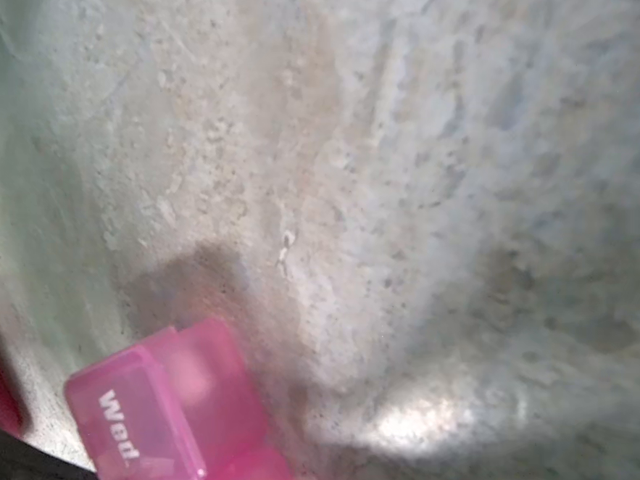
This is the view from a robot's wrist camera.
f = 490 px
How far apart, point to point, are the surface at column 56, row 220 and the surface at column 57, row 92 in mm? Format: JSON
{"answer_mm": 33}
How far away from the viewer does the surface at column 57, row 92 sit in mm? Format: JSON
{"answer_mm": 118}
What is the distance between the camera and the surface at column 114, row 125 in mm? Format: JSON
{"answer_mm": 110}
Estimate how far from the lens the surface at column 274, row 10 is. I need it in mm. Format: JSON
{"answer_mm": 86}
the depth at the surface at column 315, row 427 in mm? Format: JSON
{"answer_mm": 98}
